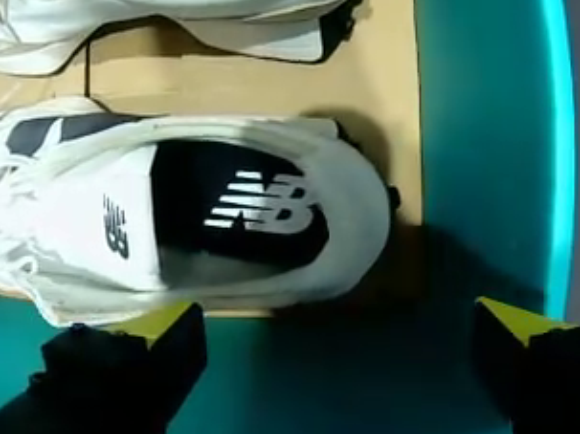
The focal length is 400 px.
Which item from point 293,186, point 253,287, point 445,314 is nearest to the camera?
point 253,287

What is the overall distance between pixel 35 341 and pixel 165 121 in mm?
168

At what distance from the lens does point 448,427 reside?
13.0 cm

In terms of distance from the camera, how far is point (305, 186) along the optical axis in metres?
0.193

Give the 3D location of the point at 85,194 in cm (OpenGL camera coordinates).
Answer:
(-8.1, 0.7, -14.6)

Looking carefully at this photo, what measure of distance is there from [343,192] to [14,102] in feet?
0.794

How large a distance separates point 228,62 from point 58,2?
11.2 centimetres

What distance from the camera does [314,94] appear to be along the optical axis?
23.0 centimetres

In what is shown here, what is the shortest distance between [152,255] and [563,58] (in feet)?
0.509

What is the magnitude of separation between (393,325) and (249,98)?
158 millimetres

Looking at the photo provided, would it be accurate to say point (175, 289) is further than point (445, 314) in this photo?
No

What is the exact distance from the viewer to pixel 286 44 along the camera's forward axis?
0.675 feet

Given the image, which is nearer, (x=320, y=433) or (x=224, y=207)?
(x=320, y=433)

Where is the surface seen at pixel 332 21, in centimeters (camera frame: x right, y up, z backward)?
(2.1, 10.6, -20.2)

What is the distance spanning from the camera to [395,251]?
247mm

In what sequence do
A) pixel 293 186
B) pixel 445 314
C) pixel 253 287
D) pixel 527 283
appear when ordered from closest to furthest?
pixel 527 283, pixel 253 287, pixel 293 186, pixel 445 314

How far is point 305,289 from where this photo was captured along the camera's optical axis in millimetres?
151

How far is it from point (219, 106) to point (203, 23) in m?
0.051

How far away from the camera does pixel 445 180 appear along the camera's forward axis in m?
0.204

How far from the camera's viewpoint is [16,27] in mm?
157

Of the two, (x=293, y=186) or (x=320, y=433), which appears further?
(x=293, y=186)

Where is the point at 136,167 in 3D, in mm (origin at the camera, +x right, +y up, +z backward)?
(-57, 17, -142)

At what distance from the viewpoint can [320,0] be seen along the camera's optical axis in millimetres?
159
